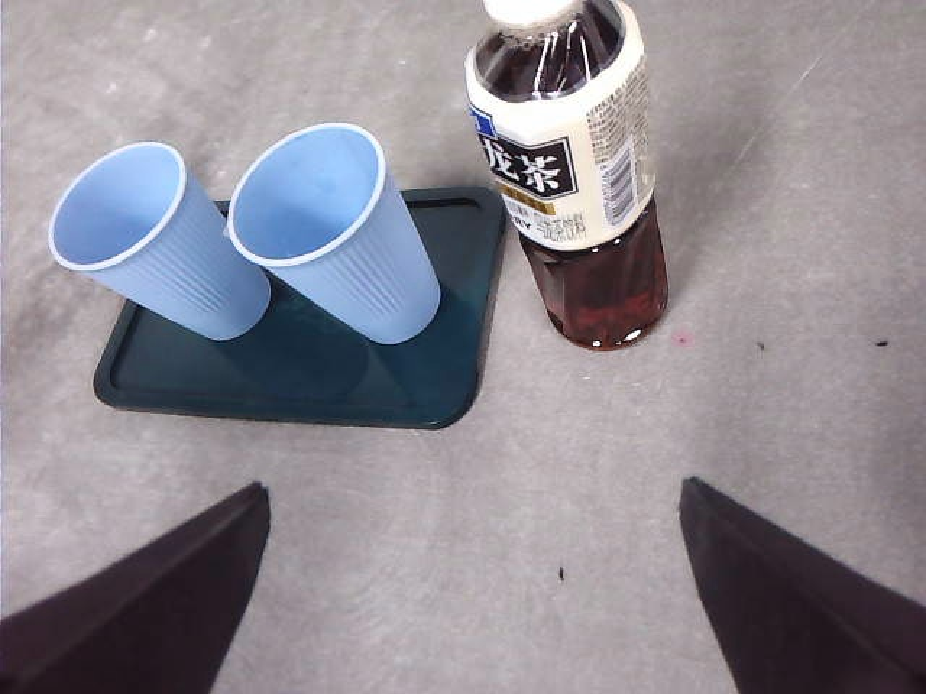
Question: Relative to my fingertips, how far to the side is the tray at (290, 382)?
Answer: 11.1 centimetres to the left

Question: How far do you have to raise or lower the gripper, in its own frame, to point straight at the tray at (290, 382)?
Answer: 9.1 centimetres down

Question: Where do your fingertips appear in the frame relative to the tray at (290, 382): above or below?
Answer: below

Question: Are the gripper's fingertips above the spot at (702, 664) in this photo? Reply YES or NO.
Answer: YES

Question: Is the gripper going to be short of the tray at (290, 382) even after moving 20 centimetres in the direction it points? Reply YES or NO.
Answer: YES

